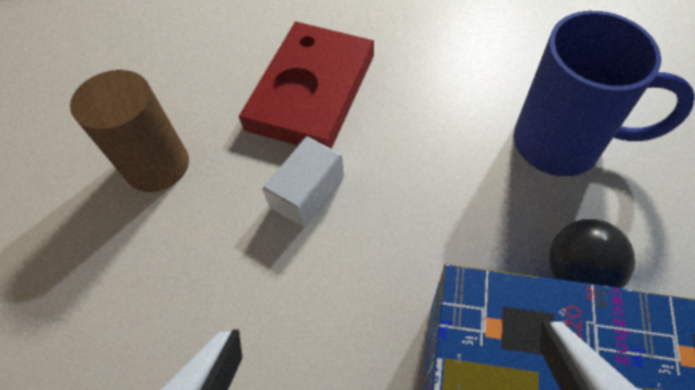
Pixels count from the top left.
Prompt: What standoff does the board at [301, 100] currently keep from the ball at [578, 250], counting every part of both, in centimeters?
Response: 16.7

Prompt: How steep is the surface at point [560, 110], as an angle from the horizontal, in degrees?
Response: 90

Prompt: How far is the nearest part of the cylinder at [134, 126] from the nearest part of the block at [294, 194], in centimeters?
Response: 6.9

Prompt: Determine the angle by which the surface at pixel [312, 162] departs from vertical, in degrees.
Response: 90

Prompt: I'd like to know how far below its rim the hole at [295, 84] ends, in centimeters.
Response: 0.8

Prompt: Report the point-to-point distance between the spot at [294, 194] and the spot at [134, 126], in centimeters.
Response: 10.2

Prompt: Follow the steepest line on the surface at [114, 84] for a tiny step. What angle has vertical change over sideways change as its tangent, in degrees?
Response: 0

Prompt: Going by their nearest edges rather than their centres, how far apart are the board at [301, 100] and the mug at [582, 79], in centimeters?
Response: 12.7

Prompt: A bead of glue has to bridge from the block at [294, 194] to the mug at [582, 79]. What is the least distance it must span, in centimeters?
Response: 13.1

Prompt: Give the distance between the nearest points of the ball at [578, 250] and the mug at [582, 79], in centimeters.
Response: 5.0

